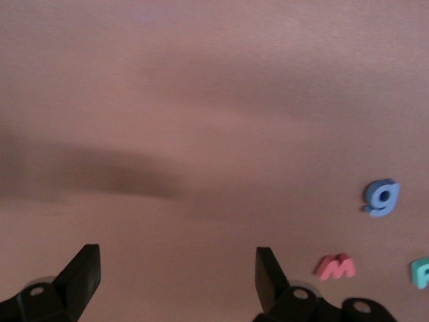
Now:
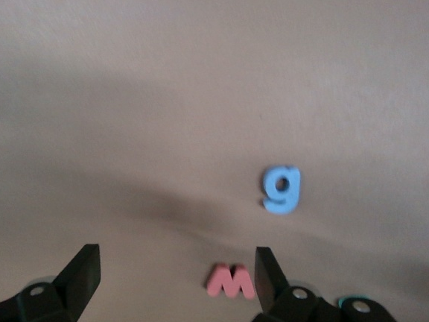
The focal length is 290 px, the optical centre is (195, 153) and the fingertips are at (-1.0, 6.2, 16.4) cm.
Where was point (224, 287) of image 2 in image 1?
[333, 272]
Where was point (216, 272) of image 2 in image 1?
[324, 262]
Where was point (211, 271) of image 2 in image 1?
[321, 262]
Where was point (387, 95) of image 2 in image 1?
out of view
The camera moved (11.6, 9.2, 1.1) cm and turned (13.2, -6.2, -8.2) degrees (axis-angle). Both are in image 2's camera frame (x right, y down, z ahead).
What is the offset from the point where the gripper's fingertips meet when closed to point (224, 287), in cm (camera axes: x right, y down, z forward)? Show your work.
In image 1: (333, 272)
Lens distortion: small
With the camera's turn undone = (333, 272) rotated by (-13.2, 6.2, 8.2) degrees = (370, 398)
Parallax in x = 370 - 224 = 146 px
Pixels from centre = 370 - 195 = 175 px
Depth = (focal length * move right - pixels from centre * move ahead) / parallax = (290 * 11.6 - 175 * 1.1) / 146 = (3364 - 192.5) / 146 = 3171.5 / 146 = 21.7 cm
Right of the camera = (x - centre x) * depth / focal length = (224 - 195) * 21.7 / 290 = 2.2 cm
Down from the camera = (y - centre y) * depth / focal length = (287 - 153) * 21.7 / 290 = 10.0 cm
Offset = (right, down, depth) - fingertips = (2.2, 10.0, 21.7) - (-1.0, 6.2, 16.4) = (3.2, 3.8, 5.3) cm
Between the fingers? no
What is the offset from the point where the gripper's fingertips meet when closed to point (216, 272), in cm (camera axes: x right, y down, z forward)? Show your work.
In image 1: (324, 262)
Lens distortion: small
With the camera's turn undone = (324, 262) rotated by (-13.2, 6.2, 8.2) degrees = (359, 381)
Parallax in x = 359 - 216 = 143 px
Pixels from centre = 359 - 195 = 164 px
Depth = (focal length * move right - pixels from centre * move ahead) / parallax = (290 * 11.6 - 164 * 1.1) / 143 = (3364 - 180.4) / 143 = 3183.6 / 143 = 22.3 cm
Right of the camera = (x - centre x) * depth / focal length = (216 - 195) * 22.3 / 290 = 1.6 cm
Down from the camera = (y - centre y) * depth / focal length = (272 - 153) * 22.3 / 290 = 9.2 cm
Offset = (right, down, depth) - fingertips = (1.6, 9.2, 22.3) - (-1.0, 6.2, 16.4) = (2.6, 3.0, 5.9) cm
Between the fingers? no
